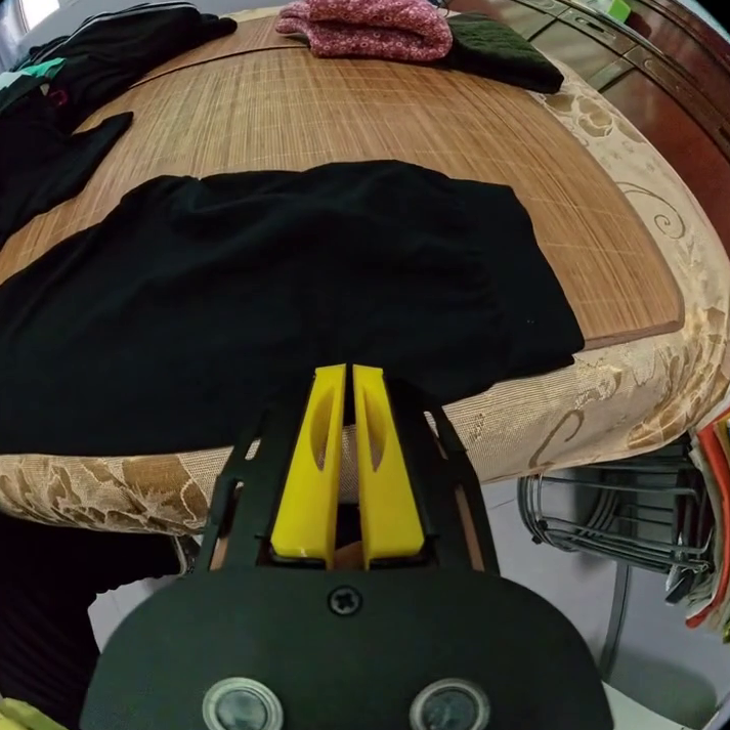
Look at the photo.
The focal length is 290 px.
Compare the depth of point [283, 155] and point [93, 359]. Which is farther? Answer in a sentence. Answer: Of point [283, 155] and point [93, 359], the more distant from the viewpoint is point [283, 155].
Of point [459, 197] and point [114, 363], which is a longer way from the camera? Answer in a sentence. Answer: Measured from the camera, the farther of point [459, 197] and point [114, 363] is point [459, 197].
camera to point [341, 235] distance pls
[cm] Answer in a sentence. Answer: The depth of point [341, 235] is 23.3 cm.
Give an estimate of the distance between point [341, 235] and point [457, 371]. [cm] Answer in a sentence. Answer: Point [341, 235] and point [457, 371] are 14.9 cm apart.
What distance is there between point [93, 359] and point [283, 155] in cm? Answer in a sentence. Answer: The direct distance between point [93, 359] and point [283, 155] works out to 32.5 cm.
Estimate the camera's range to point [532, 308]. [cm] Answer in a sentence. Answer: Seen from the camera, point [532, 308] lies at a depth of 24.4 cm.
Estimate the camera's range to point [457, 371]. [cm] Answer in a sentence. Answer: The distance between the lens and point [457, 371] is 22.8 cm.
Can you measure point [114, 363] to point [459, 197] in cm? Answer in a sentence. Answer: The distance from point [114, 363] to point [459, 197] is 37.9 cm.
